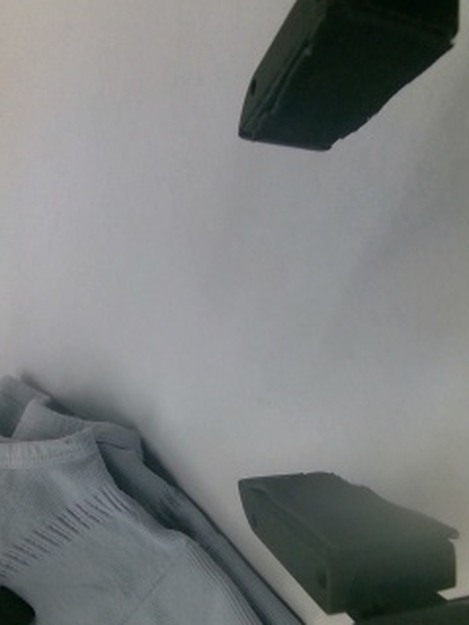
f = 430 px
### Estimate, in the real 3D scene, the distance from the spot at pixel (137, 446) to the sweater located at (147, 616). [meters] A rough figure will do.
From the spot at pixel (137, 446) to the sweater located at (147, 616) it is 0.09 m.

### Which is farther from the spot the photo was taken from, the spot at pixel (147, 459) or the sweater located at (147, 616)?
Comparing the sweater located at (147, 616) and the spot at pixel (147, 459), the more distant object is the spot at pixel (147, 459).

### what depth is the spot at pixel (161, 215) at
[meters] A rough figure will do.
The z-distance from the camera to the spot at pixel (161, 215) is 0.21 m.

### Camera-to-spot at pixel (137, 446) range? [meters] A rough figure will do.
In this image, the depth of the spot at pixel (137, 446) is roughly 0.24 m.

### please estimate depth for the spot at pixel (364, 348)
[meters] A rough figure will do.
The camera is separated from the spot at pixel (364, 348) by 0.15 m.

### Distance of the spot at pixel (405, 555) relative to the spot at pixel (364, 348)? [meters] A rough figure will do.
The distance from the spot at pixel (364, 348) to the spot at pixel (405, 555) is 0.09 m.

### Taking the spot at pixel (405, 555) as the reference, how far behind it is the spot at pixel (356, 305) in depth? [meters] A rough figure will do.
From the camera, the spot at pixel (356, 305) is more distant than the spot at pixel (405, 555) by 0.09 m.

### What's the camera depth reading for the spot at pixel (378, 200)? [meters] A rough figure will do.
In camera coordinates, the spot at pixel (378, 200) has a depth of 0.14 m.

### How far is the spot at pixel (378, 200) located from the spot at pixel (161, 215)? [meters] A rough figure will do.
Straight-line distance, the spot at pixel (378, 200) to the spot at pixel (161, 215): 0.11 m.

